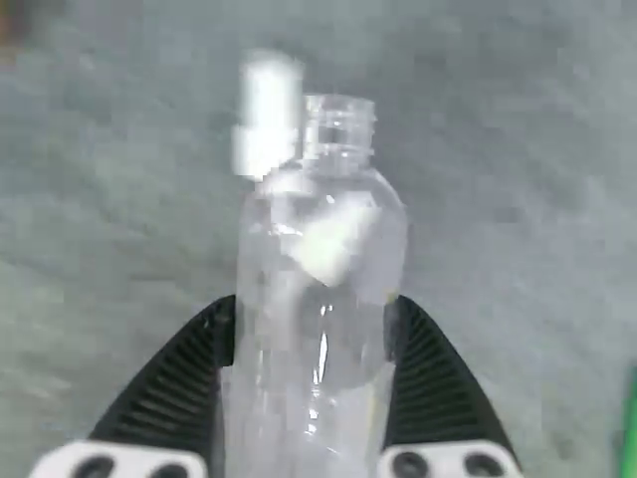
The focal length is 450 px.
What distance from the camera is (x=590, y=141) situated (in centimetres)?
18.8

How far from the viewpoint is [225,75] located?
0.542 feet

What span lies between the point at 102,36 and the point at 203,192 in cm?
6.4

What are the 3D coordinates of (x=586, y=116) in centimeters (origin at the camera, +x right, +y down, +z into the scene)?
(10.7, -5.1, 18.5)

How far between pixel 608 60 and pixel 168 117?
17.4 cm

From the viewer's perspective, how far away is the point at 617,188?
0.194 meters

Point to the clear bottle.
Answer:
(318, 259)

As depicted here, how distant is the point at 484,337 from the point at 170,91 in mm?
167

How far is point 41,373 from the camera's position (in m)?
0.184

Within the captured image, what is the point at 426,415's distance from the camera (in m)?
0.088

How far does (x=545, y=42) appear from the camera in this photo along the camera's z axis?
176 mm

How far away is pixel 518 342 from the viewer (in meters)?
0.208

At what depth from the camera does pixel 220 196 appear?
0.576 ft

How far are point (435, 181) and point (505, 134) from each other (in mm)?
34

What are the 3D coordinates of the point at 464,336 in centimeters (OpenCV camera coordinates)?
(6.2, 4.4, 20.4)
